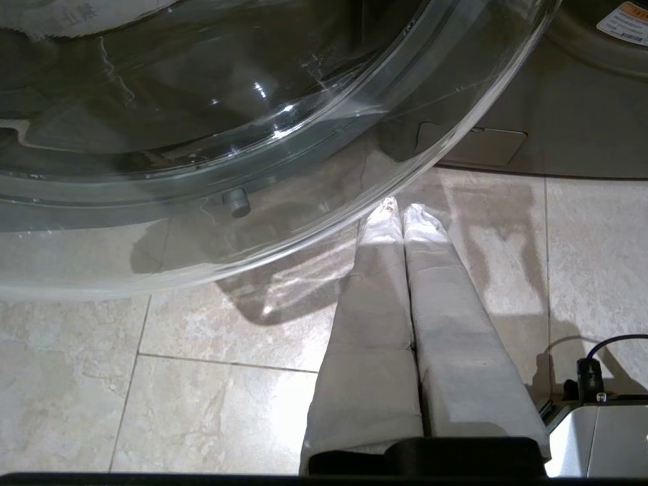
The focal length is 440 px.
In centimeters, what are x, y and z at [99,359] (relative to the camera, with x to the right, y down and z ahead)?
(-36.6, 19.1, 74.1)

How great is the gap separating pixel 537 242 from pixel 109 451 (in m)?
0.786

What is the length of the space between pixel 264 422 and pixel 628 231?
72.0 centimetres

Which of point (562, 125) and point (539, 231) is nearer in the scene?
point (562, 125)

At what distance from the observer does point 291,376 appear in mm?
714

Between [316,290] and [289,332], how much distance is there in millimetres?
83

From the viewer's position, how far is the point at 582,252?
749 millimetres

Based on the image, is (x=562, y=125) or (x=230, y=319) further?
(x=230, y=319)

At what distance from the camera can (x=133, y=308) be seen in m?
0.765

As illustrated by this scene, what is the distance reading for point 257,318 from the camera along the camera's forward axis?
74.7cm

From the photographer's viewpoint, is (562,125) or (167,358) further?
(167,358)

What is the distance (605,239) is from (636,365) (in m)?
0.223

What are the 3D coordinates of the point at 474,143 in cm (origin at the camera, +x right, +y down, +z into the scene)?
(24.8, -16.5, 71.0)

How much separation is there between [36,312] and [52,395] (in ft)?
0.471

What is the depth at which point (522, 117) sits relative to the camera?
63.1 centimetres

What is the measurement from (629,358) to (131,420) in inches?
32.11

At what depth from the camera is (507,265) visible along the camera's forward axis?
0.750 metres

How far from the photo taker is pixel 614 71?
52.0 centimetres

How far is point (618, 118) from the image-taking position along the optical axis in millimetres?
604

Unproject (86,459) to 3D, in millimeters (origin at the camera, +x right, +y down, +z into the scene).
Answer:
(-364, 332, 693)

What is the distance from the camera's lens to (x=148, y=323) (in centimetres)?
75.5
